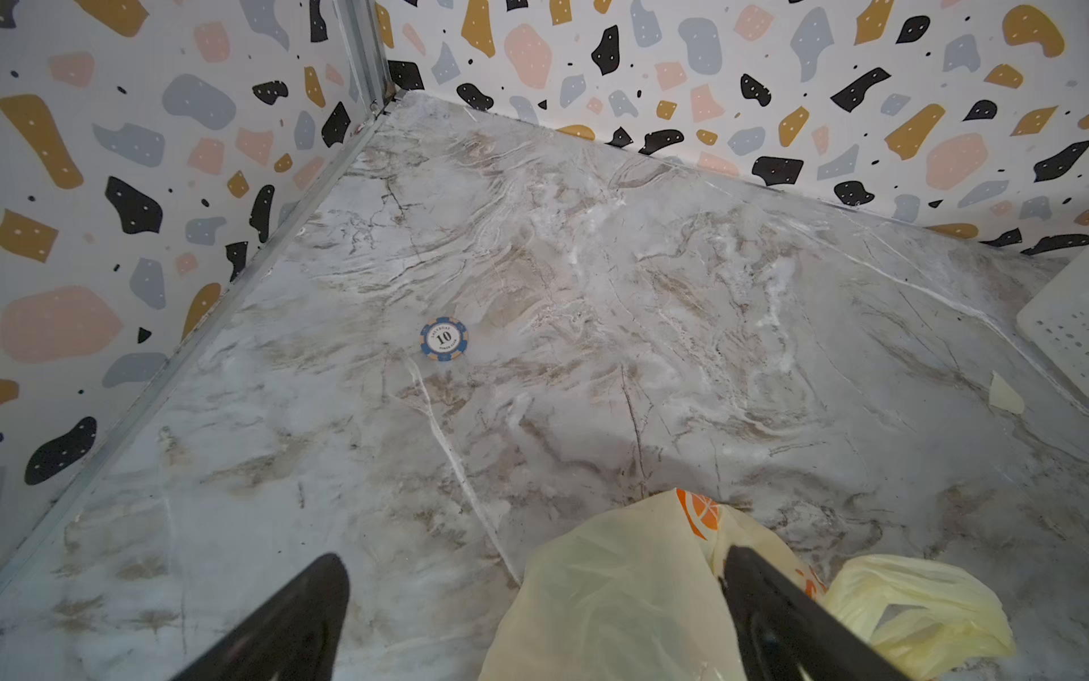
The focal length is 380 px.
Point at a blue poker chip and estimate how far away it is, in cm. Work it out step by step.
Position in the image: (444, 336)
Endpoints: (420, 339), (467, 339)
Apparent size = 467 − 420 = 47 px
Actual size ≈ 3.9 cm
Distance from the camera = focal length × actual size ÷ apparent size = 380 × 3.9 ÷ 47 = 31.5 cm
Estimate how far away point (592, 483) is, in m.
0.280
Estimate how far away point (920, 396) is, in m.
0.345
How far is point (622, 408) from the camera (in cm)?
31.0
